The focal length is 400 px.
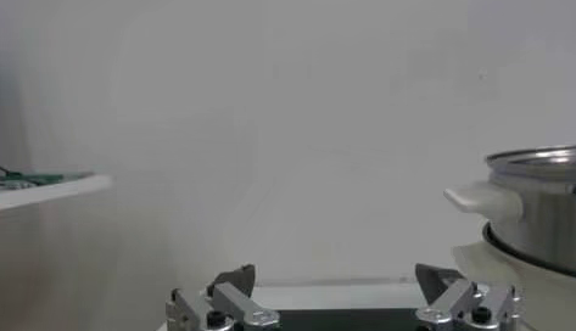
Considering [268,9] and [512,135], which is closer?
[512,135]

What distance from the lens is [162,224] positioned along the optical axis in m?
0.73

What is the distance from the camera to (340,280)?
67.2 centimetres

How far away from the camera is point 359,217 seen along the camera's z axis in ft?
2.17

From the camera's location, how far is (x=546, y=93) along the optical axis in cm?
58.9

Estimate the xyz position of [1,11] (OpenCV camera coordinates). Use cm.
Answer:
(-51.8, -27.9, 76.7)

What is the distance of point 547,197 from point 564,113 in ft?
1.35

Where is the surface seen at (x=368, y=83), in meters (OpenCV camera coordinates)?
(0.131, -0.132, 0.642)

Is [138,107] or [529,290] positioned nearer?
[529,290]

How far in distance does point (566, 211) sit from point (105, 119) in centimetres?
71.3

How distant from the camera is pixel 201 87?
2.292 feet

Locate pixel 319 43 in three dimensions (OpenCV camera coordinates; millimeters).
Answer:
(53, -198, 654)

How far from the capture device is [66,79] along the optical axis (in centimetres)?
74.8

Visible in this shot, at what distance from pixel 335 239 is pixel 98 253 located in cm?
44.2

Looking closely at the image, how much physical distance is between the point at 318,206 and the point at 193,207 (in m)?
0.22

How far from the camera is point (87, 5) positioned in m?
0.73

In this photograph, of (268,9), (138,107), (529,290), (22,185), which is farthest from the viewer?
(138,107)

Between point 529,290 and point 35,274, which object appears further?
point 35,274

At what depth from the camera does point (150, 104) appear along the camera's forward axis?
71.9 cm

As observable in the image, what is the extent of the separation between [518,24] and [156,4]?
0.59 meters

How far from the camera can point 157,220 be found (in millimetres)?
731

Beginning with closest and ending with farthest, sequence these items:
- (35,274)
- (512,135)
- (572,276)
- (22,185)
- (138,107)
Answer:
(572,276)
(22,185)
(512,135)
(138,107)
(35,274)

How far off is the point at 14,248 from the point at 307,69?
0.65 meters
